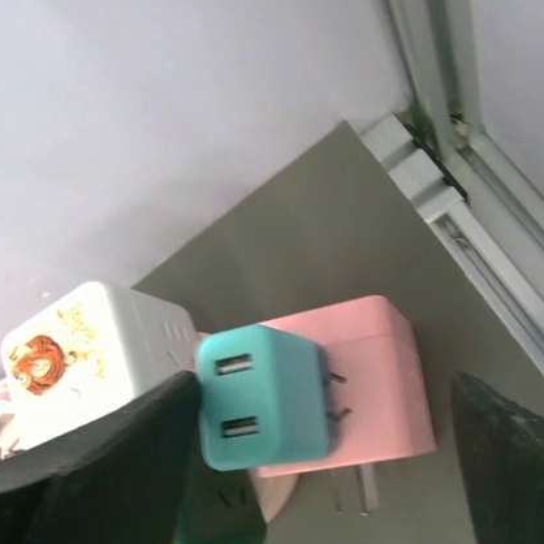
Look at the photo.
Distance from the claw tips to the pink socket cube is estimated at 1.4 in.
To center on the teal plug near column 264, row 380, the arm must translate left.
